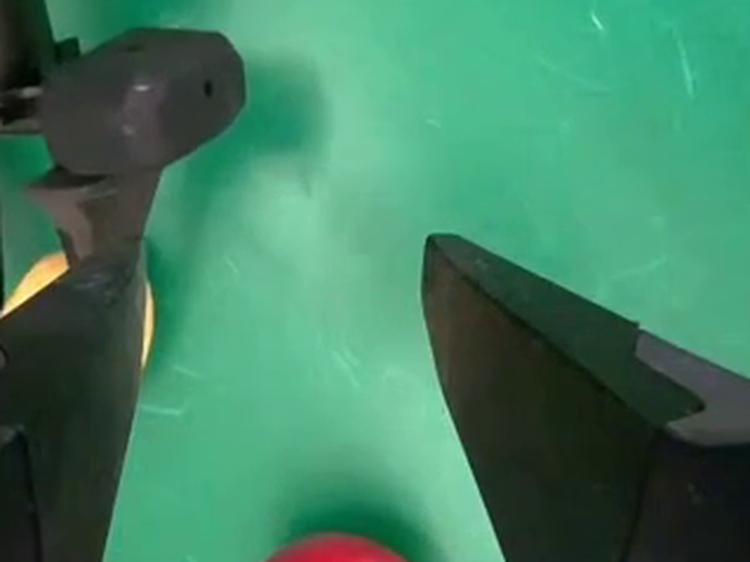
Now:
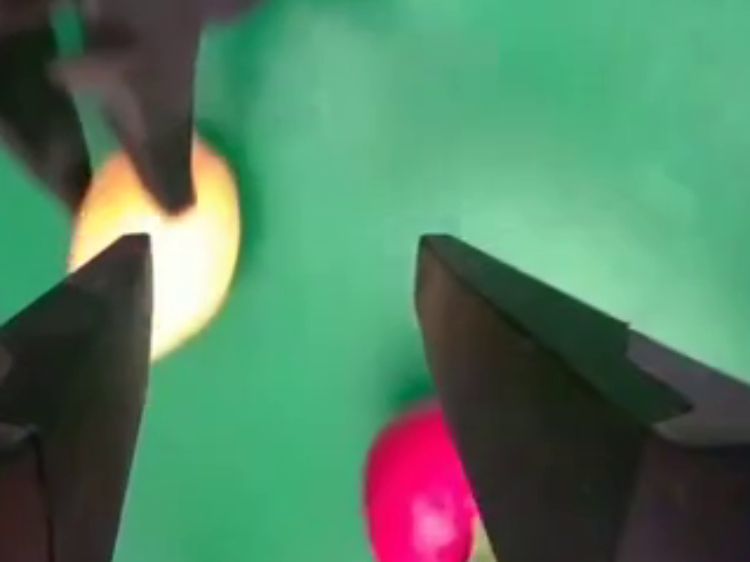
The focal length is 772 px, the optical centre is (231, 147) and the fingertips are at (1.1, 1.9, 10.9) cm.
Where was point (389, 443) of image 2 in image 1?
out of view
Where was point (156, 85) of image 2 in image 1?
[110, 205]
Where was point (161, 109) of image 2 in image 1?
[112, 222]
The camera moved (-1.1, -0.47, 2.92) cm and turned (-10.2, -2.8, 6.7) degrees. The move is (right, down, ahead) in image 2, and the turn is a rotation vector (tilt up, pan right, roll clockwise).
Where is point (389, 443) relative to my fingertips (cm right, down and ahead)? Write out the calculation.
Match in image 1: out of view, so can't triangulate
Depth by eye ≈ 26.5 cm
Right of the camera = (x − centre x) × depth ÷ focal length = (389 − 231) × 26.5 ÷ 772 = 5.4 cm
Down from the camera = (y − centre y) × depth ÷ focal length = (443 − 147) × 26.5 ÷ 772 = 10.2 cm
Offset = (right, down, depth) − fingertips = (5.4, 10.2, 26.5) − (1.1, 1.9, 10.9) = (4.3, 8.3, 15.6) cm
Between the fingers? no
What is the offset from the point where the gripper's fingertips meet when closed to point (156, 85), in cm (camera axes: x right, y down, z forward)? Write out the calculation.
Match in image 1: (110, 205)
Lens distortion: small
Without the rotation = (110, 205) rotated by (10.2, 2.8, -6.7) degrees = (148, 79)
Shift in x = 148 − 156 = -8 px, too small to triangulate
Depth by eye ≈ 22.4 cm
Right of the camera = (x − centre x) × depth ÷ focal length = (156 − 231) × 22.4 ÷ 772 = -2.2 cm
Down from the camera = (y − centre y) × depth ÷ focal length = (85 − 147) × 22.4 ÷ 772 = -1.8 cm
Offset = (right, down, depth) − fingertips = (-2.2, -1.8, 22.4) − (1.1, 1.9, 10.9) = (-3.3, -3.7, 11.5) cm
Between the fingers? no
